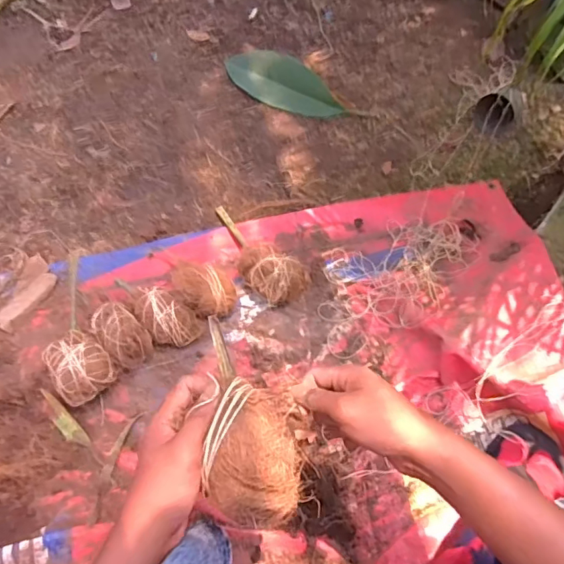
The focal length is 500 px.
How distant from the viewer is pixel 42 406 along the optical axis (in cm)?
74.2

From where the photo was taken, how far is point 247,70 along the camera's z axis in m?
1.121

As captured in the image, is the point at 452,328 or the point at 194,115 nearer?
the point at 452,328

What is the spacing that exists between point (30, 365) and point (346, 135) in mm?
718

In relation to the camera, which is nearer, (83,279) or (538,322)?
(538,322)

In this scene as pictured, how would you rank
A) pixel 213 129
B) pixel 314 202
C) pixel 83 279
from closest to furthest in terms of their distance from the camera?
pixel 83 279 → pixel 314 202 → pixel 213 129

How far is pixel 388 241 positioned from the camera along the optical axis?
86.6cm

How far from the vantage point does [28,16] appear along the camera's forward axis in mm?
1244

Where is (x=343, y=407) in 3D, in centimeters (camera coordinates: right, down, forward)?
(5.1, 10.4, 40.5)

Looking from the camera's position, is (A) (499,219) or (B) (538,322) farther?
(A) (499,219)

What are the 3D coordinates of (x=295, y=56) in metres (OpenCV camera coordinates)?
(0.031, -0.500, 1.143)

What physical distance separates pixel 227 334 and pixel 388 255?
30.1 centimetres

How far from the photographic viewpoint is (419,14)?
3.985ft

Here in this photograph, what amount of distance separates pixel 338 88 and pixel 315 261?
1.430 feet

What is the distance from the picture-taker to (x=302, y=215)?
0.907 meters

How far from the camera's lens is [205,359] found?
76.9 centimetres

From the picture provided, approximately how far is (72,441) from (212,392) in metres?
0.397

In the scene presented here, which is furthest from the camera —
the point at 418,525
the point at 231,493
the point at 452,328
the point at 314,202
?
the point at 314,202

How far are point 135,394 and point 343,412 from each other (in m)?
0.428

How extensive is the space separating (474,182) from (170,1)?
2.842ft

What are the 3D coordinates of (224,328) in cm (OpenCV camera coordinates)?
(-9.1, 7.5, 79.6)

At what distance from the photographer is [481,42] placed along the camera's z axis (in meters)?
1.130

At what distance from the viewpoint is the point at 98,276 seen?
846 mm
